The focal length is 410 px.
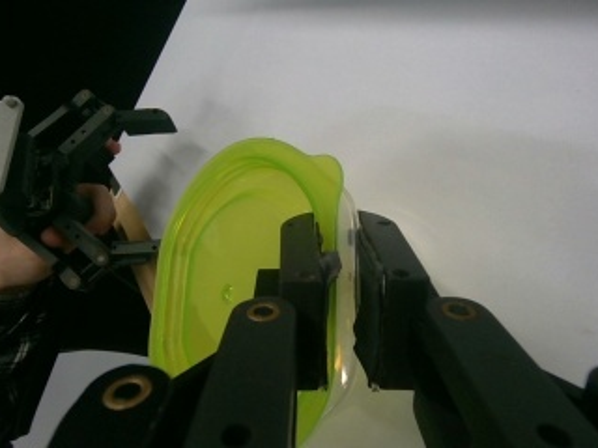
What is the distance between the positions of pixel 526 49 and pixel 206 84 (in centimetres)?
26.8

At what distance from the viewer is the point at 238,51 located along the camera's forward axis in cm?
33.1

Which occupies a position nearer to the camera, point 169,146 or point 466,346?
point 466,346

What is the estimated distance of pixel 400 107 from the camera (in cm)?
18.9

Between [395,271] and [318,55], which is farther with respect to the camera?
[318,55]

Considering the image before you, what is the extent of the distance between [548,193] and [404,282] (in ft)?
0.285

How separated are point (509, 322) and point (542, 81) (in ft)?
0.283

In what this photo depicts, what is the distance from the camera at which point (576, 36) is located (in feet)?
0.460

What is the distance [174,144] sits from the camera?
366 mm

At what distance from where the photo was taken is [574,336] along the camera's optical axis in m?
0.117

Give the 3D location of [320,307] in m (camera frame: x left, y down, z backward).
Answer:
(-0.004, 0.016, -0.078)

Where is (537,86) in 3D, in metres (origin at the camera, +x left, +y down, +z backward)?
(-0.086, -0.050, -0.146)

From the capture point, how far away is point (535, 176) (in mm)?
137

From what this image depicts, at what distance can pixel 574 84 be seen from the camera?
0.136 meters

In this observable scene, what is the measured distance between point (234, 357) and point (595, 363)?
106mm

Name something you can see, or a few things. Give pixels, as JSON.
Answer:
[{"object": "bowl", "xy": [227, 271]}]

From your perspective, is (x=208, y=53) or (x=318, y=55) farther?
(x=208, y=53)

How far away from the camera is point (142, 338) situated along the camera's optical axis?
1.637ft
